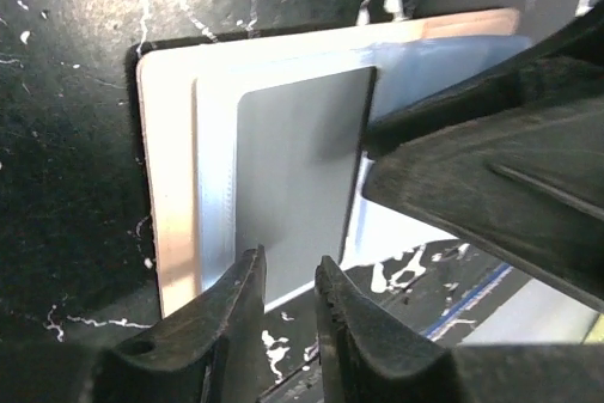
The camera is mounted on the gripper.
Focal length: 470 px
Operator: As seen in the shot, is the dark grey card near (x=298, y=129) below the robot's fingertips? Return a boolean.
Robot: False
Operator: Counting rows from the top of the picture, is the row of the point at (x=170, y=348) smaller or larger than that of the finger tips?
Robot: Larger
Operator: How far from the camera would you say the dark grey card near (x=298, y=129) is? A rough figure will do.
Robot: 6 inches
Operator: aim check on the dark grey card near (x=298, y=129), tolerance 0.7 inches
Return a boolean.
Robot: False
